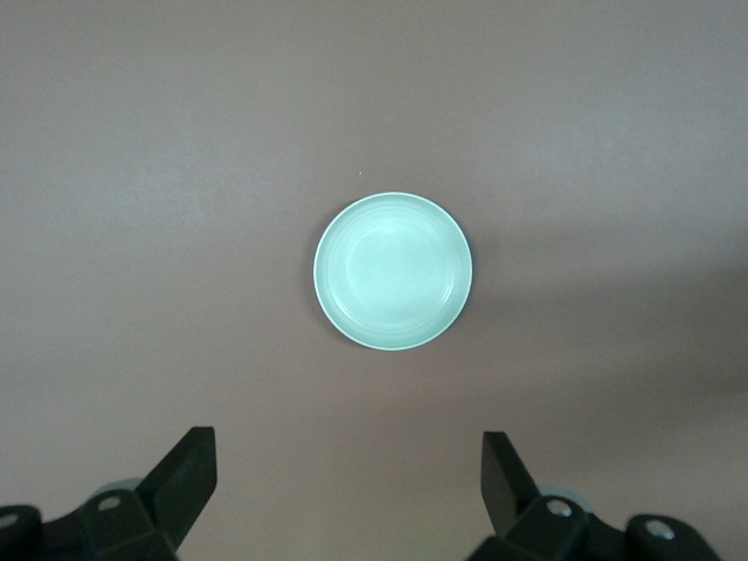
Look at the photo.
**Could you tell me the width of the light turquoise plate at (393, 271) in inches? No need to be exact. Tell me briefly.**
Just about 7 inches.

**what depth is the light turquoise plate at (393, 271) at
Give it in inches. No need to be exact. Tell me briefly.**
I'd say 21 inches.

